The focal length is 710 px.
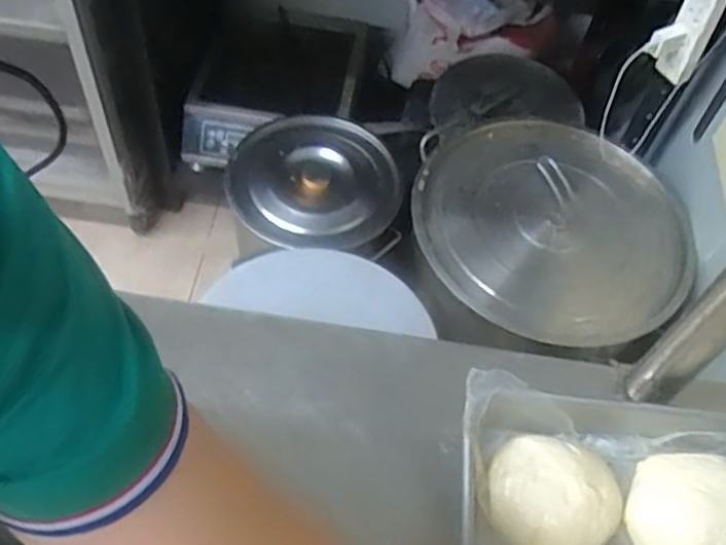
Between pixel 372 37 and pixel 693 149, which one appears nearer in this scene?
pixel 693 149

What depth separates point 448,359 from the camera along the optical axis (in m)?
0.598

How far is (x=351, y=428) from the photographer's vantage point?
0.568m

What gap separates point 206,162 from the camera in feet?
5.386

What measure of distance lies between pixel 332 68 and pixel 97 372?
63.34 inches

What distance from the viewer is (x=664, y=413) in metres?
0.554

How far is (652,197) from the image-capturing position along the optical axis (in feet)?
4.116

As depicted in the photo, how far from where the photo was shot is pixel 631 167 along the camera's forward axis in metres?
1.300

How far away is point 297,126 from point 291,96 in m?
0.243

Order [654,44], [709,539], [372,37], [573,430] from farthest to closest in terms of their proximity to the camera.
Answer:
[372,37] → [654,44] → [573,430] → [709,539]

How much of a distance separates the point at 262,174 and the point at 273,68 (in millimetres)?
453

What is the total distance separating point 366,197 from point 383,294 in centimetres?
23.4

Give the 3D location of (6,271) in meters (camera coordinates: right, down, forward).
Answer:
(-0.109, 0.000, 0.218)

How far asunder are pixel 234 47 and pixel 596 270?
3.176ft

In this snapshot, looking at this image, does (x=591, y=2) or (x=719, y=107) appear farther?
(x=591, y=2)

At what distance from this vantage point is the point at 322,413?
57.2 centimetres

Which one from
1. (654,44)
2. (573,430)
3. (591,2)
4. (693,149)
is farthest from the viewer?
(591,2)

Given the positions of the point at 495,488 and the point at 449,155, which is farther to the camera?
the point at 449,155

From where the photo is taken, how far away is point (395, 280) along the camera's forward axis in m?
1.185

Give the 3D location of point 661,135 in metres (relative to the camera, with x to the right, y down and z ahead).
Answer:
(0.541, -0.248, 1.292)

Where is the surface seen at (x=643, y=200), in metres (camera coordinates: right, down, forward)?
(0.494, -0.128, 1.259)

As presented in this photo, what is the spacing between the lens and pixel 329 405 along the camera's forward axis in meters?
0.574

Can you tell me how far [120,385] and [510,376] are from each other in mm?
358
